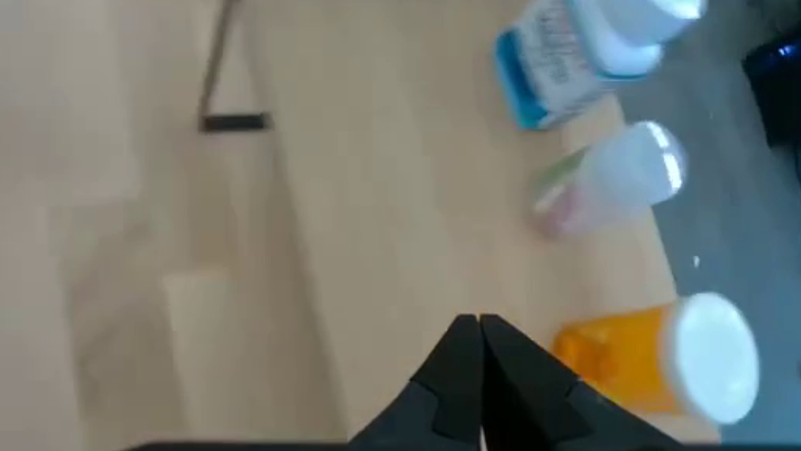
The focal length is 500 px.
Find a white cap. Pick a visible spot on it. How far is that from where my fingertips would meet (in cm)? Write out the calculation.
Where the fingertips would meet: at (469, 344), depth ≈ 10.9 cm
White cap: at (708, 339), depth ≈ 17.7 cm
Ahead = object depth − fingertip depth = 17.7 − 10.9 = 6.8 cm
Right of the fingertips ≈ 9.1 cm
Down from the fingertips ≈ 1.0 cm
Distance = √(ahead² + right² + down²) = √(6.8² + 9.1² + 1.0²) = 11.4 cm
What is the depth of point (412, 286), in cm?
20.0
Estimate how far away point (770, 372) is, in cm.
201.6
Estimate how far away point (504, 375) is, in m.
0.079
